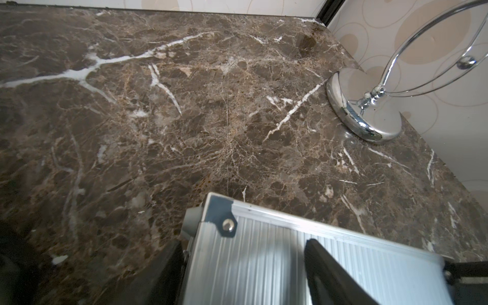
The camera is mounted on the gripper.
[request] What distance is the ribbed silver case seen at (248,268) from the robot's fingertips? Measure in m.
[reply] Distance is 0.011m.
